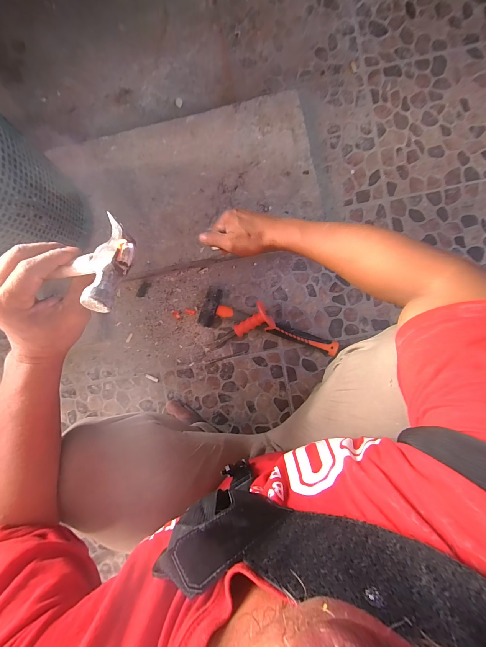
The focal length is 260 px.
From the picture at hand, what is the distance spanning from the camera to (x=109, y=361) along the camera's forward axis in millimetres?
712

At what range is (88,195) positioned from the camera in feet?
2.083

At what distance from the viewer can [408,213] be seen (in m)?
0.662

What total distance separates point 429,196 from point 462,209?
8.7 centimetres

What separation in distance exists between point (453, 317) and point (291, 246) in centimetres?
21.7

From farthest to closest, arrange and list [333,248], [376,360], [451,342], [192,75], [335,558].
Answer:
[192,75]
[333,248]
[376,360]
[451,342]
[335,558]

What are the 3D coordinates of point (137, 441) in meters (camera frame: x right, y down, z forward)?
(-0.149, 0.168, 0.372)

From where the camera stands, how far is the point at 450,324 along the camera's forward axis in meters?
0.238

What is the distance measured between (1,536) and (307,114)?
92.6 cm

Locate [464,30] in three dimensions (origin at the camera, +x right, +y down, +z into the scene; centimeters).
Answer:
(53.6, -71.0, 63.4)

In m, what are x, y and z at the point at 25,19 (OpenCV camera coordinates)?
(-0.561, -0.784, 0.675)

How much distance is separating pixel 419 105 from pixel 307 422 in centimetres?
80.5

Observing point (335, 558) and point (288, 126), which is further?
point (288, 126)

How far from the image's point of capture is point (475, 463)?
17.4 centimetres

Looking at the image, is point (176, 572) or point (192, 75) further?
point (192, 75)

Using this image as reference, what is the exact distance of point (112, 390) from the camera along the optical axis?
712 mm

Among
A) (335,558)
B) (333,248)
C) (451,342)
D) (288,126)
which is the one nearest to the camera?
(335,558)

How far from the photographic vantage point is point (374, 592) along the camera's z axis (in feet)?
0.522

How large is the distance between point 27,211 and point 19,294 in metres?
0.314

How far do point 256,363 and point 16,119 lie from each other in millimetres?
909

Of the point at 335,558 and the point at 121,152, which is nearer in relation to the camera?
the point at 335,558

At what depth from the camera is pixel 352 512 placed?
0.690ft

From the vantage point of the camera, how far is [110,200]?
62.9 cm
